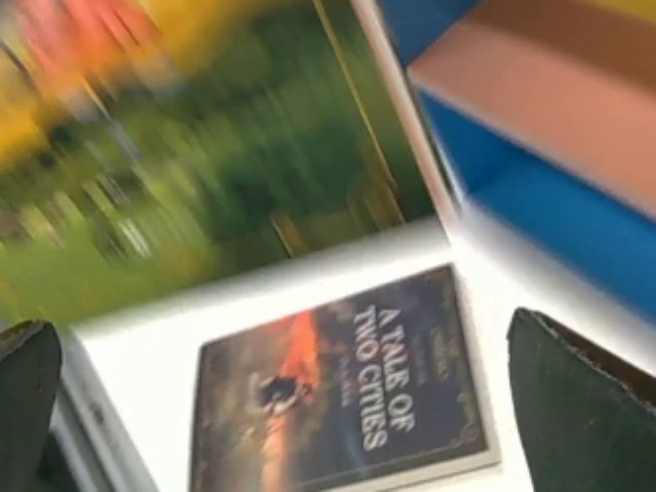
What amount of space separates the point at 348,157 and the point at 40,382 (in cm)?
8.0

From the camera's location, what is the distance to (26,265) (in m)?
0.22

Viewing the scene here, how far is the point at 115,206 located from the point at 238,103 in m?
0.05

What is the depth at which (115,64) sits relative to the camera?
0.598 feet

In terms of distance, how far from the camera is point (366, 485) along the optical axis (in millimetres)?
480

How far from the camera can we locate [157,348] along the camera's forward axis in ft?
2.13

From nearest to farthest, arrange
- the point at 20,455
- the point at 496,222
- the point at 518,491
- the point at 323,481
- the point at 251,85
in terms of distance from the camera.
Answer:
the point at 20,455
the point at 251,85
the point at 518,491
the point at 323,481
the point at 496,222

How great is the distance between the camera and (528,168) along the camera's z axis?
576mm

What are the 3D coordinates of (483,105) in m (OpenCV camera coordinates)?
(0.088, -0.080, 0.446)

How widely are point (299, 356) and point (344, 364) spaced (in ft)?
0.13

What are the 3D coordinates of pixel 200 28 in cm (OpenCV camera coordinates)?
(-2.8, -4.8, 17.2)

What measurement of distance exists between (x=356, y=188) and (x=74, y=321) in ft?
0.33

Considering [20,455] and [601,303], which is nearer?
[20,455]

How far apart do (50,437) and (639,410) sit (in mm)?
632

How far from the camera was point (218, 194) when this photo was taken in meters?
0.19

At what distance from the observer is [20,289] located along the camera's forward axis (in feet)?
0.74

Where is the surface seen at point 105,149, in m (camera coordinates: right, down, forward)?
(-0.056, -0.024, 0.193)

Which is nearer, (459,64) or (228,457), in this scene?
(459,64)

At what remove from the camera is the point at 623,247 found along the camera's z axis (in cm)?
50.7

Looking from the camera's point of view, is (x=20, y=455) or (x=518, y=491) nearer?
(x=20, y=455)

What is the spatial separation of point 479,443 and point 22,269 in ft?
1.03

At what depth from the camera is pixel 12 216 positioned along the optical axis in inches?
8.39

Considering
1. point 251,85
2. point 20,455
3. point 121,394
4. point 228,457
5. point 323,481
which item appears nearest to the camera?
point 20,455
